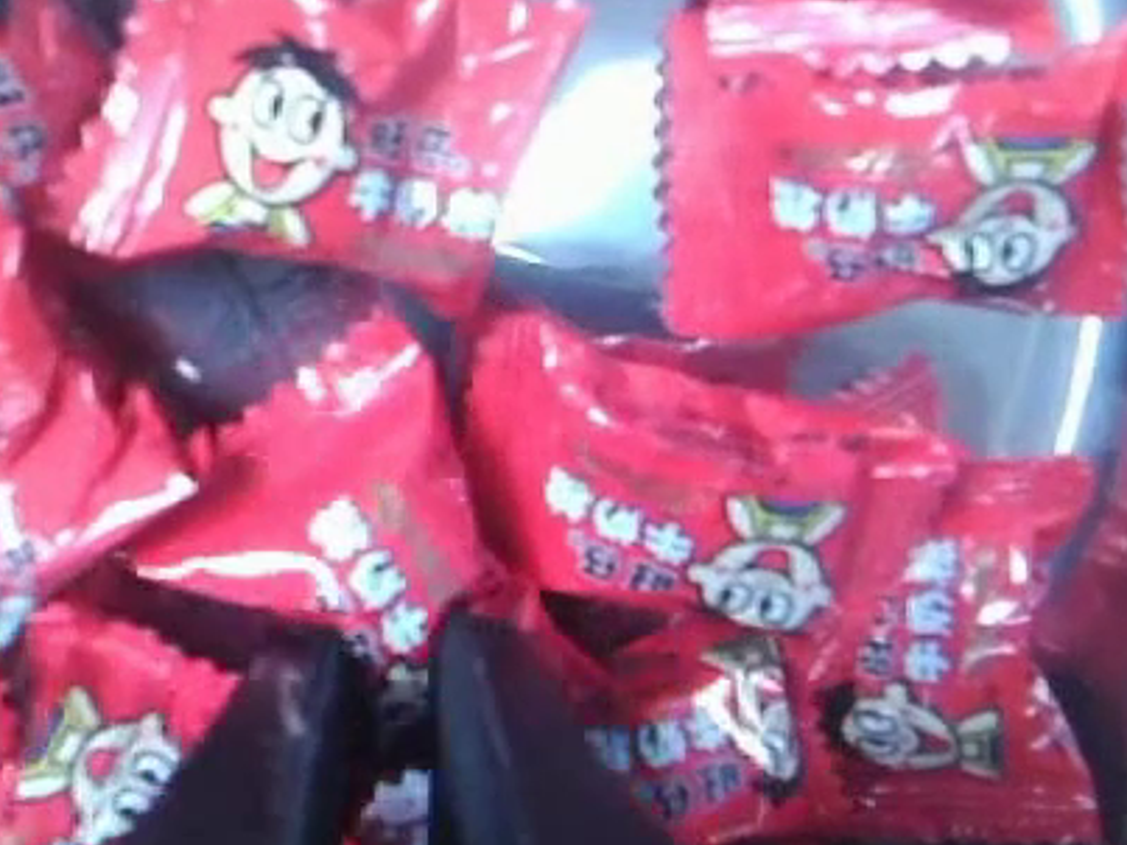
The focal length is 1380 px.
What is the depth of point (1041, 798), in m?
0.135
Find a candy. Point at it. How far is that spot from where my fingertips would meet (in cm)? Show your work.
Where the fingertips would meet: at (396, 718), depth ~ 12.0 cm
Candy: at (289, 118), depth ~ 10.8 cm
Forward = object depth - fingertip depth = 10.8 - 12.0 = -1.2 cm
Right of the fingertips ~ -0.8 cm
Down from the fingertips ~ -5.0 cm
Distance = sqrt(forward**2 + right**2 + down**2) = sqrt((-1.2)**2 + (-0.8)**2 + (-5.0)**2) = 5.2 cm
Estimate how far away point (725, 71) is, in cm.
12.0
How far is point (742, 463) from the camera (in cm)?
12.1
